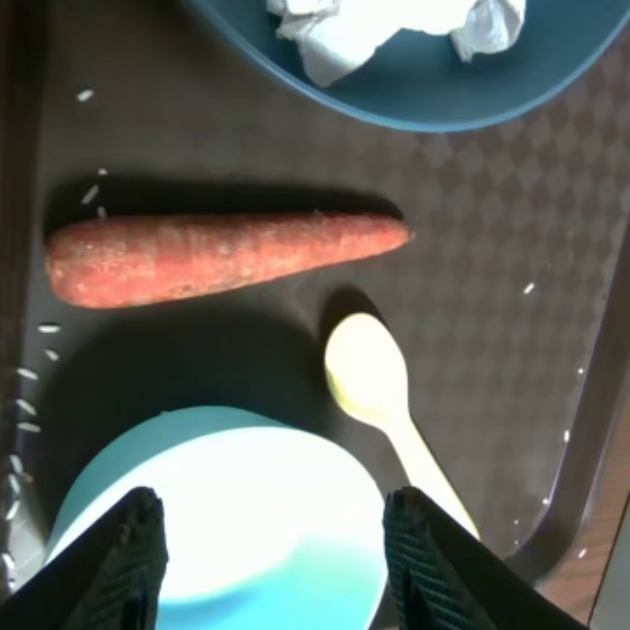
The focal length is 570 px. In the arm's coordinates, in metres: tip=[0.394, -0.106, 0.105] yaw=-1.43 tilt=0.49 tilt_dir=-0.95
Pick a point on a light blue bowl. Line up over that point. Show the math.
Light blue bowl: pixel (415, 90)
Where the gripper would land: (128, 347)
Error right in the picture: about 0.089 m
Error up in the picture: about 0.083 m
Picture right, in the arm's axes = (cos(yaw), sin(yaw)) = (cos(-1.43), sin(-1.43)) = (0.140, -0.990)
Picture up, in the arm's axes = (-sin(yaw), cos(yaw)) = (0.990, 0.140)
Move = error right * picture right + error up * picture up = 0.089 * (0.140, -0.990) + 0.083 * (0.990, 0.140) = (0.095, -0.076) m
New position = tip + move = (0.394, -0.106) + (0.095, -0.076) = (0.489, -0.182) m
Distance to move = sqrt(0.095^2 + (-0.076)^2) = 0.122 m
Already lined up (within 0.02 m)? 0.122 >= 0.02, so no
